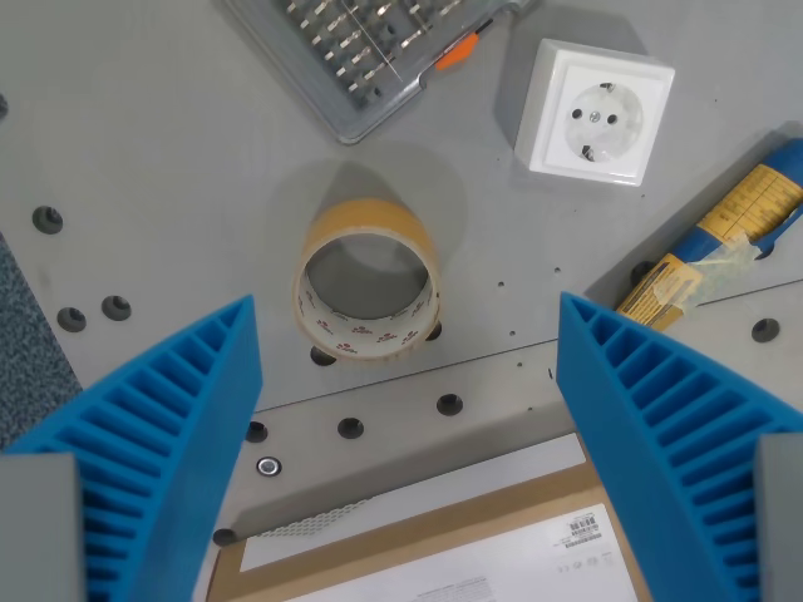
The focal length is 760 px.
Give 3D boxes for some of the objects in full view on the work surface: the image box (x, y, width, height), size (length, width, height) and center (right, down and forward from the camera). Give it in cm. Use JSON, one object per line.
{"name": "white power socket", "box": [514, 39, 161, 147], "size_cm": [6.4, 6.3, 5.0], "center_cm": [9.9, -10.3, 40.8]}
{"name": "tan tape roll", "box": [292, 198, 148, 162], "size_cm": [8.7, 8.2, 4.8], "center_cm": [-2.0, -1.5, 44.9]}

